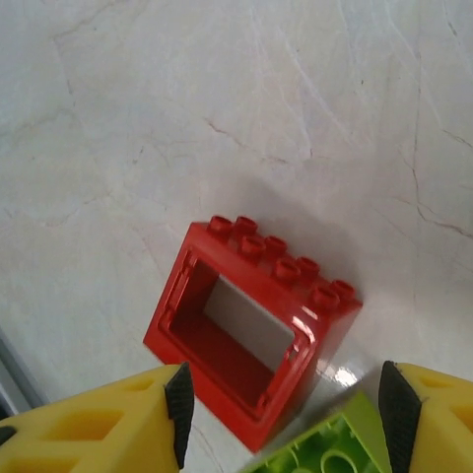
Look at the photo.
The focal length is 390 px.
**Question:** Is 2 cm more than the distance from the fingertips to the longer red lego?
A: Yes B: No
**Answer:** B: No

